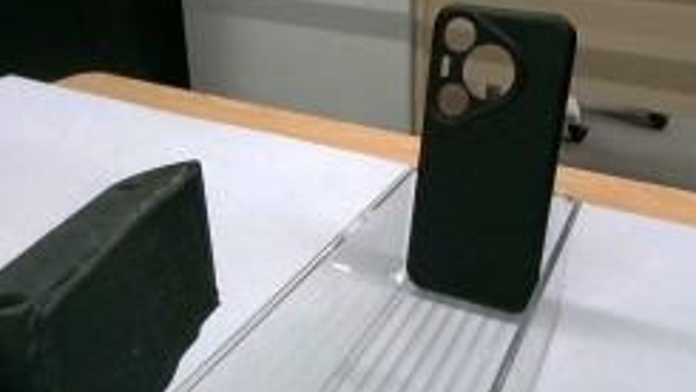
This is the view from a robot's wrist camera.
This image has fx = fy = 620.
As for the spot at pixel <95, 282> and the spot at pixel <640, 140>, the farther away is the spot at pixel <640, 140>.
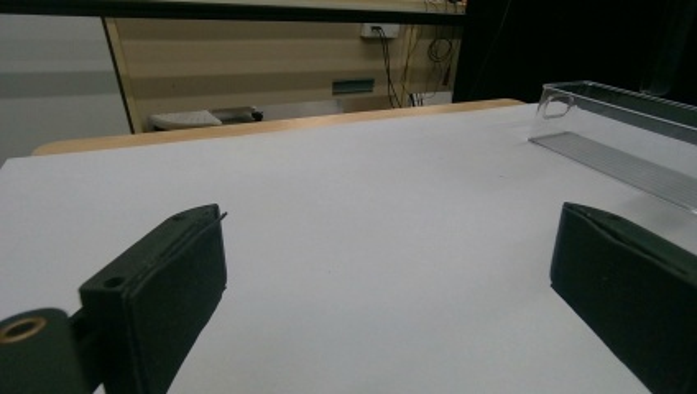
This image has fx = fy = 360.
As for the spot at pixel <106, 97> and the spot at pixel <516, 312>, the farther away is the spot at pixel <106, 97>.
